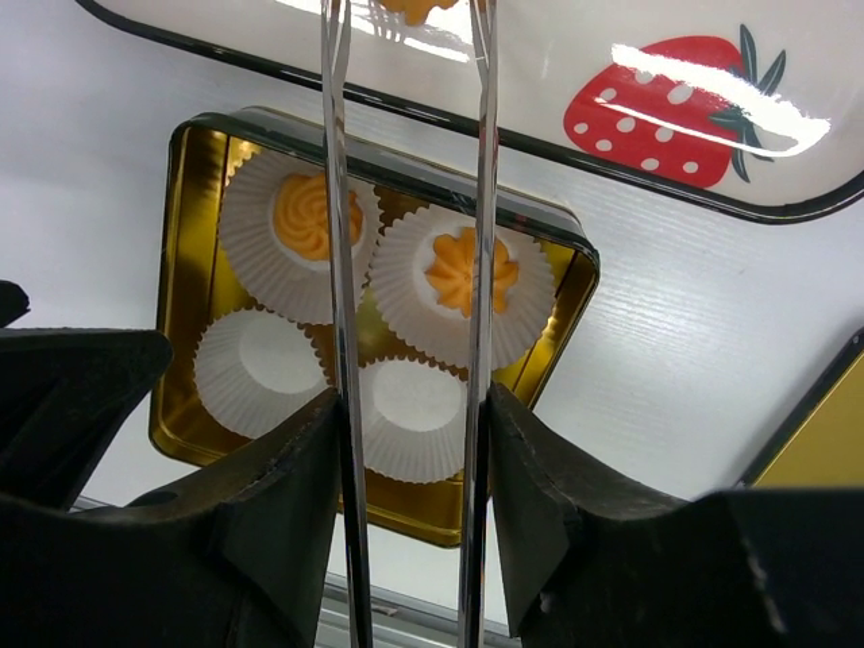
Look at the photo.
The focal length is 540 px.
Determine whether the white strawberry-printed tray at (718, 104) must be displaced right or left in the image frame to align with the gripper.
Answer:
Left.
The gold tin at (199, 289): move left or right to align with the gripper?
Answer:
Right.
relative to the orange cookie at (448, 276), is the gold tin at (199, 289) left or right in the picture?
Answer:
Left.
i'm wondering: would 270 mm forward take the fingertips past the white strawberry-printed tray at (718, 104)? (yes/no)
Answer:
Yes.
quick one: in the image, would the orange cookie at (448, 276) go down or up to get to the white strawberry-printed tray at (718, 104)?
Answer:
Up.
